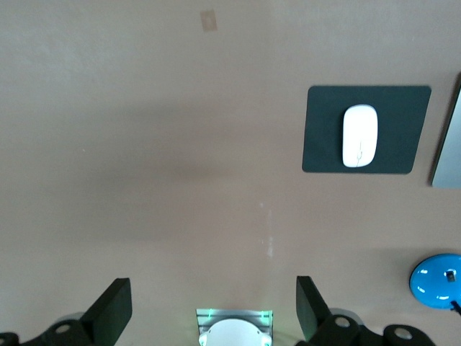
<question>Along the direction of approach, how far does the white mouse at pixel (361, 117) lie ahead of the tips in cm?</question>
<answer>The white mouse at pixel (361, 117): 32.8 centimeters.</answer>
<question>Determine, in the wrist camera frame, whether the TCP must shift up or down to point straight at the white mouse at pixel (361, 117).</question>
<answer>Direction: up.</answer>
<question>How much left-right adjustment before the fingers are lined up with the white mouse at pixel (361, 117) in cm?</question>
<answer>Roughly 23.1 centimeters to the right for the white mouse at pixel (361, 117).</answer>
